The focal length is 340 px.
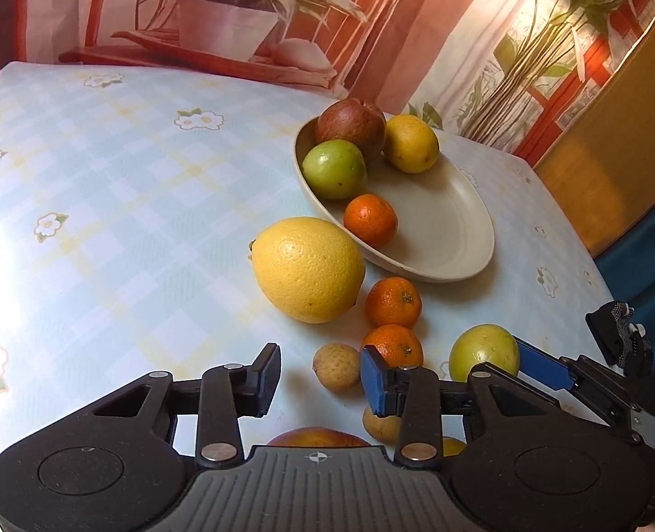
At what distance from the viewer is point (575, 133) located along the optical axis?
1.896 ft

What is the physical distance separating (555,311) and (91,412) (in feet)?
1.303

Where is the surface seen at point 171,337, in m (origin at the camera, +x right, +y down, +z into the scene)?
(-0.082, 0.037, 0.163)

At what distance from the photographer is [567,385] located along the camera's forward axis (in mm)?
170

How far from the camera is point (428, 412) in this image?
7.5cm

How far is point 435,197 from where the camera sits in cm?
32.3

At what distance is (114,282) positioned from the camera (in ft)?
0.543

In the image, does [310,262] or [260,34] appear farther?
[260,34]

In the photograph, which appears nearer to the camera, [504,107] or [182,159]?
[182,159]

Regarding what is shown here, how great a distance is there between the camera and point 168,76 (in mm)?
301

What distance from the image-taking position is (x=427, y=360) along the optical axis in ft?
0.711

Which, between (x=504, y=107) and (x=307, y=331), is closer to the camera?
(x=307, y=331)

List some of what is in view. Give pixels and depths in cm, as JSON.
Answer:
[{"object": "bowl", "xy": [453, 237], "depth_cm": 29.7}]

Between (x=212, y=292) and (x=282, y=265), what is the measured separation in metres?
0.053

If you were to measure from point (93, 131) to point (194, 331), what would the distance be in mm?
200

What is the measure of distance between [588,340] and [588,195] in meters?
0.529

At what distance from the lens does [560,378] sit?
0.571ft

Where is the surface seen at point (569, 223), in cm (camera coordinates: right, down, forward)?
(42.3, -7.5, 48.2)
